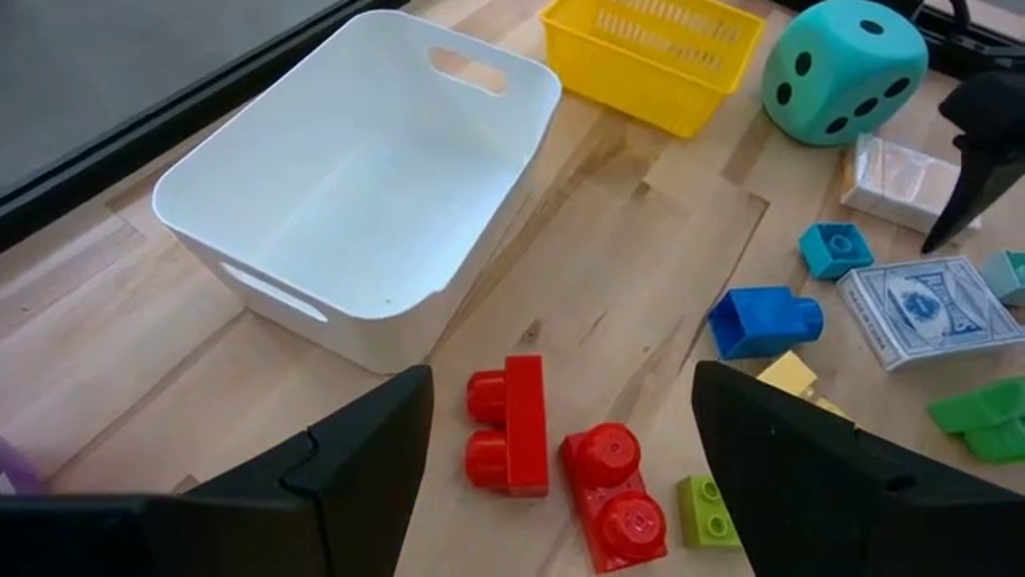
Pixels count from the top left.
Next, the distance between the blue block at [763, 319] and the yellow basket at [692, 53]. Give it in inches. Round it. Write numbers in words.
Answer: Eleven inches
